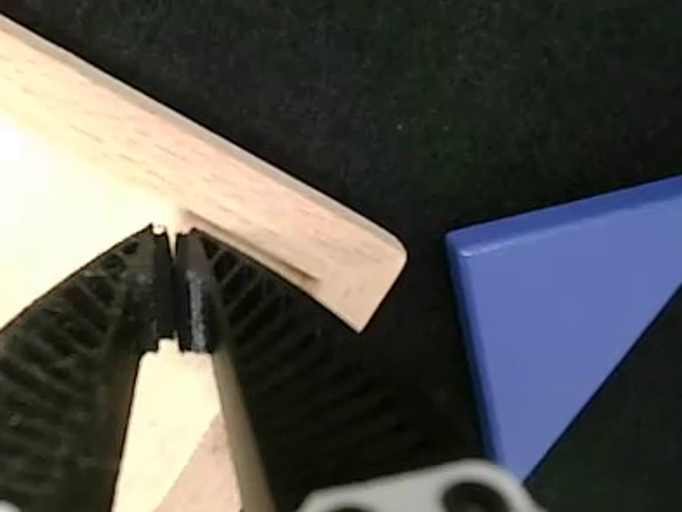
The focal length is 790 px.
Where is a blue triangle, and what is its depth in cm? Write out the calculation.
Position in the image: (562, 284)
Edges: (505, 220), (643, 331)
Size in pixels = √((643 − 505)² + (331 − 220)²) = 177 px
Actual size ≈ 2.9 cm
Depth = focal length × actual size ÷ size in pixels = 790 × 2.9 ÷ 177 = 12.9 cm
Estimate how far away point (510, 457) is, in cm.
13.2
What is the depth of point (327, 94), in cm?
12.4
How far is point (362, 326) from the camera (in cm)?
12.8
